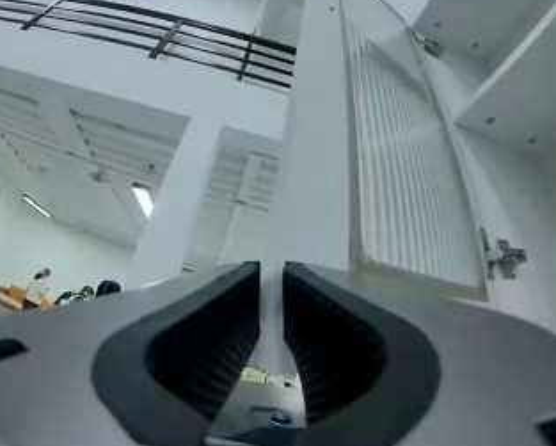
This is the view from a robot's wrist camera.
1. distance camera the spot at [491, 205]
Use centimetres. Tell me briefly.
The estimated depth of the spot at [491, 205] from the camera is 31.1 centimetres.
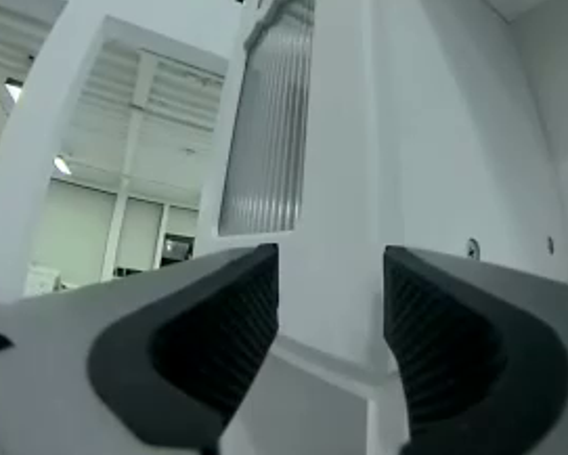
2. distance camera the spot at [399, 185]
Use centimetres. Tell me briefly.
The estimated depth of the spot at [399, 185] from the camera is 13.6 centimetres.
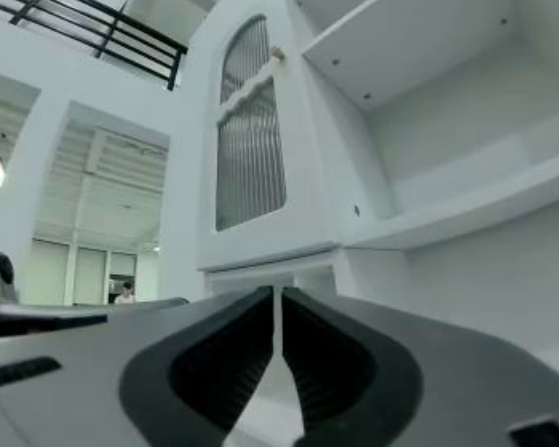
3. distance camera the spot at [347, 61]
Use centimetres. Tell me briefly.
The estimated depth of the spot at [347, 61] from the camera is 35.1 centimetres.
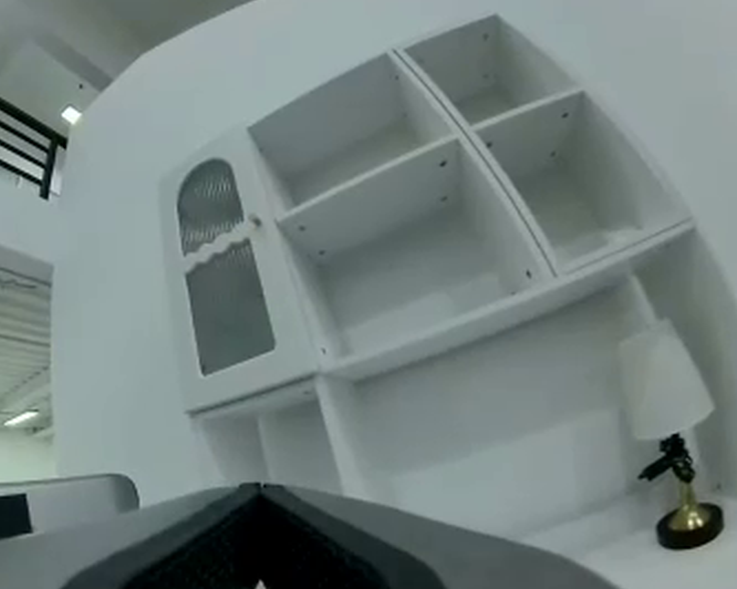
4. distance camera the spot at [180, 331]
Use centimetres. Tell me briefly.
The estimated depth of the spot at [180, 331] from the camera is 60.7 centimetres.
